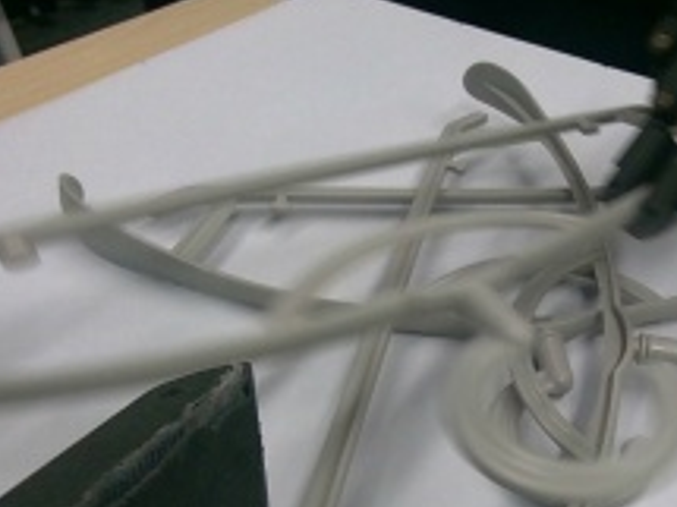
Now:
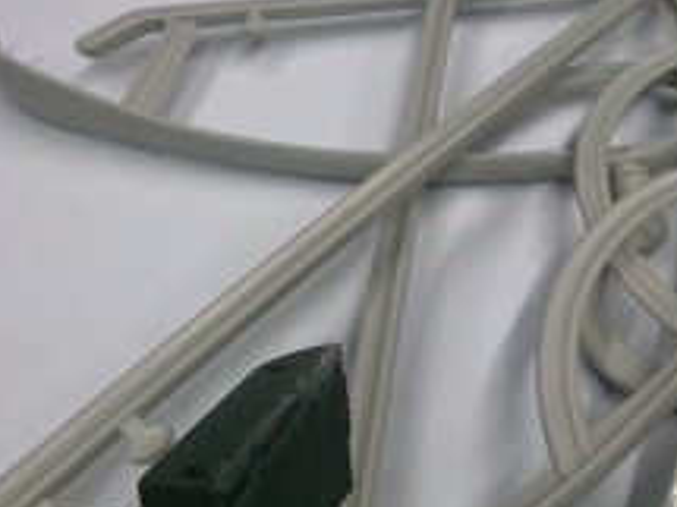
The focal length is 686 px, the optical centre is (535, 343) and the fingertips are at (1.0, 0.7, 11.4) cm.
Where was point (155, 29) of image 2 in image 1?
[204, 201]
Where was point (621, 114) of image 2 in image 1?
[546, 293]
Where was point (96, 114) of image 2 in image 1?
[149, 257]
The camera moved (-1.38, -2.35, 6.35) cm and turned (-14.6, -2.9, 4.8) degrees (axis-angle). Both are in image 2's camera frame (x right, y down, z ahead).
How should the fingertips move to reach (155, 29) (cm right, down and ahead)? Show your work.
Same point in image 1: (204, 201)
Lens distortion: small
With the camera's turn undone = (204, 201) rotated by (14.6, 2.9, -4.8) degrees = (201, 40)
Disparity in x = 201 - 155 = 46 px
Pixels from centre = 201 - 535 = -334 px
Depth = (focal length * move right - pixels from centre * move ahead) / disparity = (686 * (-1.38) - (-334) * 6.35) / 46 = (-946.68 - (-2120.9)) / 46 = 1174.22 / 46 = 25.5 cm
Right of the camera ≈ -14.3 cm
Down from the camera ≈ -11.8 cm
From the fingertips = (right, down, depth) - fingertips = (-14.3, -11.8, 25.5) - (1.0, 0.7, 11.4) = (-15.3, -12.5, 14.1) cm
If I closed now, would that point be between the fingertips? no
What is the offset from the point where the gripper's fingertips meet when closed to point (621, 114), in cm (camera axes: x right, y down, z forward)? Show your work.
Same point in image 1: (546, 293)
Lens distortion: small
With the camera's turn undone = (546, 293) rotated by (14.6, 2.9, -4.8) degrees = (570, 107)
Disparity in x = 570 - 621 = -51 px
Pixels from centre = 570 - 535 = 35 px
Depth = (focal length * move right - pixels from centre * move ahead) / disparity = (686 * (-1.38) - 35 * 6.35) / (-51) = (-946.68 - 222.25) / (-51) = -1168.93 / (-51) = 22.9 cm
Right of the camera = (x - centre x) * depth / focal length = (621 - 535) * 22.9 / 686 = 2.9 cm
Down from the camera = (y - centre y) * depth / focal length = (114 - 343) * 22.9 / 686 = -7.6 cm
From the fingertips = (right, down, depth) - fingertips = (2.9, -7.6, 22.9) - (1.0, 0.7, 11.4) = (1.9, -8.3, 11.5) cm
If I closed now, would that point be between the fingertips? no
